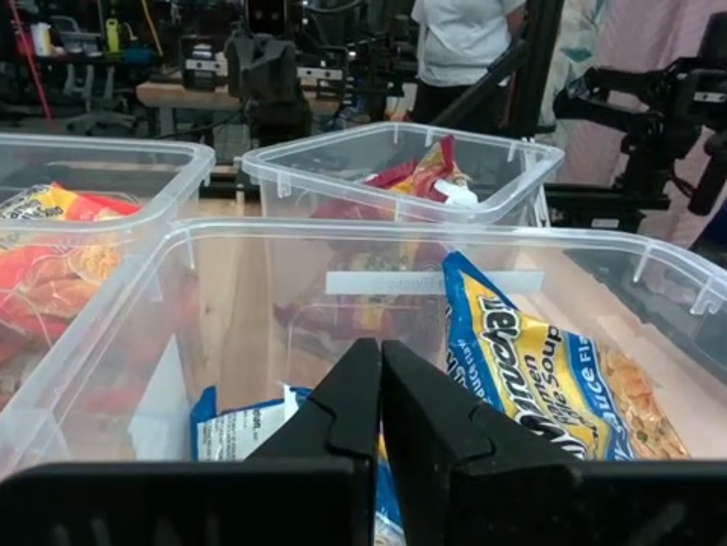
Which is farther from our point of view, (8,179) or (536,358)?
(8,179)

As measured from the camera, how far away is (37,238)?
0.217 meters

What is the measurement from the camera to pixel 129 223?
0.228 metres

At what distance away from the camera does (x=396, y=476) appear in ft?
0.295

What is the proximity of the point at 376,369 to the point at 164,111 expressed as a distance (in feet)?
7.716

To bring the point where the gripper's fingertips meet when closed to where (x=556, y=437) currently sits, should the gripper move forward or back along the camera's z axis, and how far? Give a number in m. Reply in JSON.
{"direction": "forward", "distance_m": 0.093}

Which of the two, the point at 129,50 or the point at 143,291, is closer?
the point at 143,291

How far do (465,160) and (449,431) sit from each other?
47.2 centimetres

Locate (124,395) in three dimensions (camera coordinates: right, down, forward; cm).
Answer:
(-9.3, 4.7, 18.3)

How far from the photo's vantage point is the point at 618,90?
0.900 metres

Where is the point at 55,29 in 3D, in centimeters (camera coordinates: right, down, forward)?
(-267.2, -210.6, 404.3)

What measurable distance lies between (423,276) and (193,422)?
13.7 cm

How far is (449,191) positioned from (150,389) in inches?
8.71

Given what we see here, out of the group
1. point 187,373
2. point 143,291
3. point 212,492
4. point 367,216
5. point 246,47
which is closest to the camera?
point 212,492

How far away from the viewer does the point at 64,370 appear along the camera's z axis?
0.147m

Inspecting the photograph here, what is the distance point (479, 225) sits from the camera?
0.868ft

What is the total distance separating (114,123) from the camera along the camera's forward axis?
4449mm

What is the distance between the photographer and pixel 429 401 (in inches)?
2.95

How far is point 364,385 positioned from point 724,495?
51mm

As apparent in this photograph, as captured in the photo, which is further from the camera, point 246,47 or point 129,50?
point 129,50

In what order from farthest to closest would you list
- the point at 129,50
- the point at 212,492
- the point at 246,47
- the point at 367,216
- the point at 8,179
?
1. the point at 129,50
2. the point at 246,47
3. the point at 8,179
4. the point at 367,216
5. the point at 212,492

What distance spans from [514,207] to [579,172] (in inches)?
120.89

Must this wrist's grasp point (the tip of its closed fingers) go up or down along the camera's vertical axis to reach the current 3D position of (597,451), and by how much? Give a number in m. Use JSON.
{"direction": "down", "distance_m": 0.053}

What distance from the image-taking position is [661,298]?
254mm

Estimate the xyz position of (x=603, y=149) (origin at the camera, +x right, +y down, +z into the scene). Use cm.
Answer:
(138.4, -71.5, 292.4)

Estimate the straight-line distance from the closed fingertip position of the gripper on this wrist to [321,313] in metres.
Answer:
0.159

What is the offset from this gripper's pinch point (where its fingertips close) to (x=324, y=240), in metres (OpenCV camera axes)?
(-0.023, -0.037, 0.139)
